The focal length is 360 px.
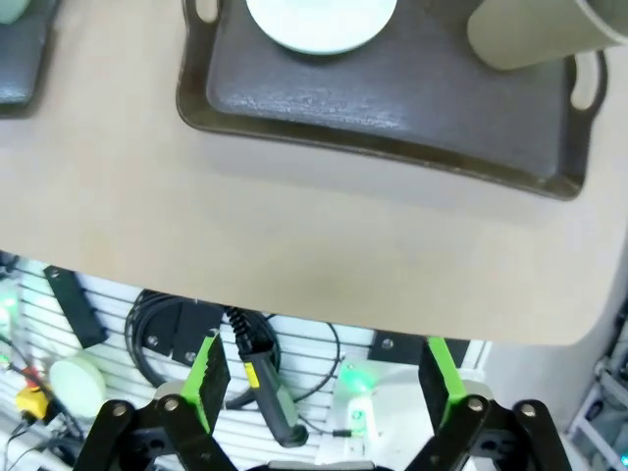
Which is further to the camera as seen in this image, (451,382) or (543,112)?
(543,112)

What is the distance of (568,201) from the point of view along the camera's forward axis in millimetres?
311

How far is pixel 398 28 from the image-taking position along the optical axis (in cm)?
26.9

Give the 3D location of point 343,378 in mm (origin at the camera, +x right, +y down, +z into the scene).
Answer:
(38, 201, 506)

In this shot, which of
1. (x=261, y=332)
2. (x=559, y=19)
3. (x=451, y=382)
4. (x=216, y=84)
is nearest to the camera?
(x=451, y=382)

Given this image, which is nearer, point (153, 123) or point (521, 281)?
point (153, 123)

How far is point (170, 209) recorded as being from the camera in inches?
12.01

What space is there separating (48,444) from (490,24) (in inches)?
36.70

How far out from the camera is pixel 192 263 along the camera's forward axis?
0.318 m

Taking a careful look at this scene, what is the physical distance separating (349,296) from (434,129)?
0.561ft

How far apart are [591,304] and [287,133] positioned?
0.398 m

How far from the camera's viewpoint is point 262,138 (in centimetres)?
27.8

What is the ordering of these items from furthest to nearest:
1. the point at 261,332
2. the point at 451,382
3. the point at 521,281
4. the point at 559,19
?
the point at 261,332 → the point at 521,281 → the point at 559,19 → the point at 451,382

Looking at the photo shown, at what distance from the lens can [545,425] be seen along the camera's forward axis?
74mm

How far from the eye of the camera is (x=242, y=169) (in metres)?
0.299

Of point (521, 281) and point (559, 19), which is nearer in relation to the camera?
point (559, 19)

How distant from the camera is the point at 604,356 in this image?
4.246 ft

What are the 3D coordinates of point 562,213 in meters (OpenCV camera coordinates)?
(0.258, -0.032, 0.314)

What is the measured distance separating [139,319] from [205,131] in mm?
317

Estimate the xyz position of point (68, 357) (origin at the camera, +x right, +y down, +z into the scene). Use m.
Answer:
(-0.410, 0.187, 0.461)

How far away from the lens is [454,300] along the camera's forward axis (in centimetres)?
33.3

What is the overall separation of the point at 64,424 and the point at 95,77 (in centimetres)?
62.3

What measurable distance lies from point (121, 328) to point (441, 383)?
0.525m
